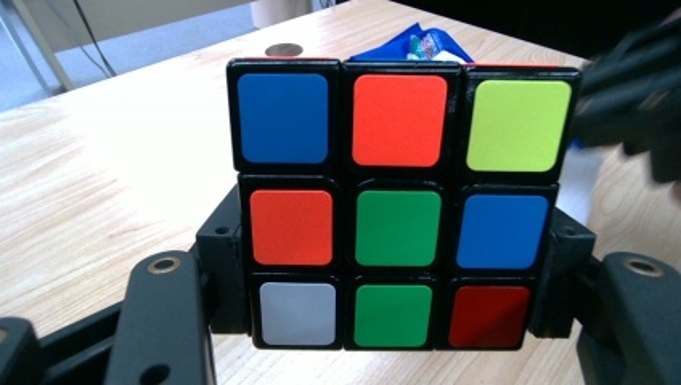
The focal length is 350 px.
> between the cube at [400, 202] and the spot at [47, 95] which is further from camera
The spot at [47, 95].
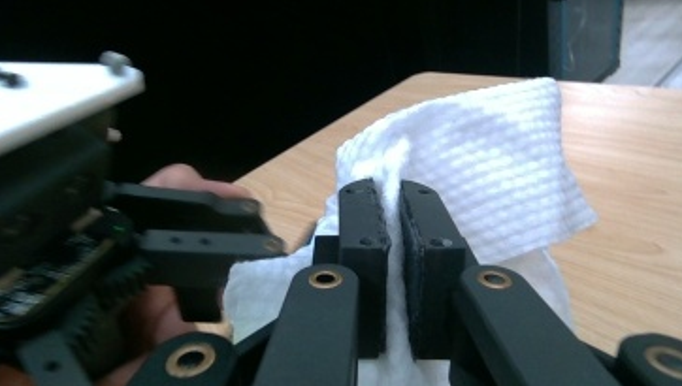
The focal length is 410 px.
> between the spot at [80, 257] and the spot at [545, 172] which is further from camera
The spot at [80, 257].
